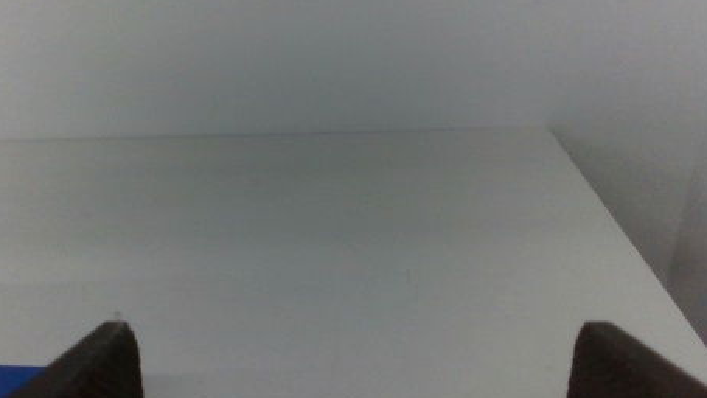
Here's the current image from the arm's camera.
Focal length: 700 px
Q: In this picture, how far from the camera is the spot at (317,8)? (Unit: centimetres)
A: 60.9 centimeters or so.
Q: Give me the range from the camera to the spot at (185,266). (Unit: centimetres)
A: I'd say 45.9 centimeters.
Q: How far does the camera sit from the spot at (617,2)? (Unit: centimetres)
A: Approximately 62.3 centimeters.
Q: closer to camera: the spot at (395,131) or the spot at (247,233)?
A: That would be the spot at (247,233).
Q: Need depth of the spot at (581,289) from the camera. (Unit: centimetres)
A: About 45.0 centimeters.
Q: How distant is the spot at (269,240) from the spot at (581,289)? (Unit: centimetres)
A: roughly 20.7 centimeters
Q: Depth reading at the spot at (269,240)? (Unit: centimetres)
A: 49.1 centimeters from the camera.
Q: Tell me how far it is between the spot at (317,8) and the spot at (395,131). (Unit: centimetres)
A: Approximately 13.6 centimeters.
